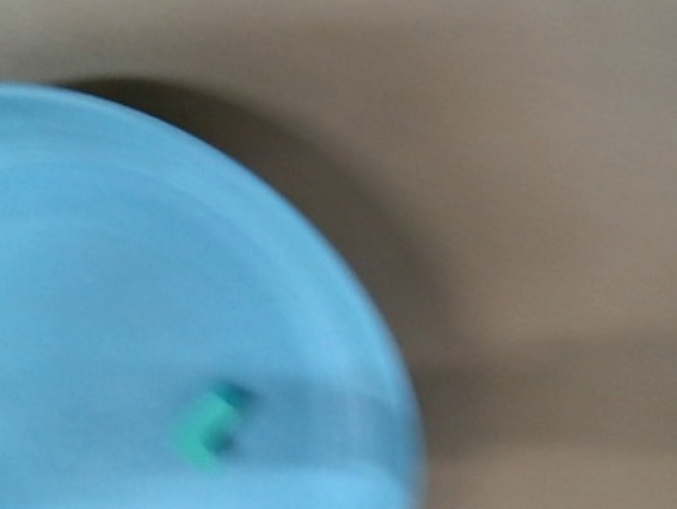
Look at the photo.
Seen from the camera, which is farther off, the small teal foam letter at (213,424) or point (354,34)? the small teal foam letter at (213,424)
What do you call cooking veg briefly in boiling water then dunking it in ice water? Blanching
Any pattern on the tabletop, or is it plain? The tabletop looks plain brown, with only shadows across it.
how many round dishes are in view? There is one round dish in view.
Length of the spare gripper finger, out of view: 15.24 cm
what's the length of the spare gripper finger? The spare gripper finger is 15.24 cm long.
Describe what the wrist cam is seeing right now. A round blue plate or dish fills the left side of the frame, with a small green-teal angular piece on it. It sits on a plain brownish surface with shadows across it. The image is quite blurry.
